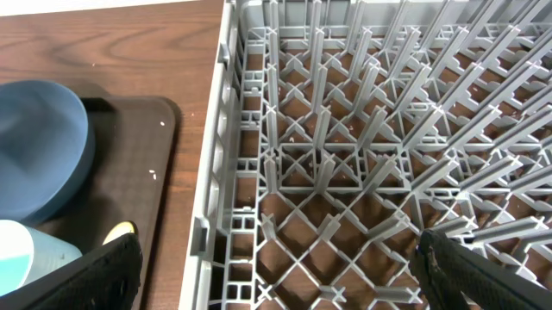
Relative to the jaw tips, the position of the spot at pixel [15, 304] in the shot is lower.
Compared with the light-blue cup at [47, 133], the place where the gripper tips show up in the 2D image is lower.
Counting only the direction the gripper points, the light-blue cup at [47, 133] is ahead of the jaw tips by 10.9 inches.
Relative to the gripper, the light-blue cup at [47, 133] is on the left.
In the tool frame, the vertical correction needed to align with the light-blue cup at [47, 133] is 2.3 inches down.
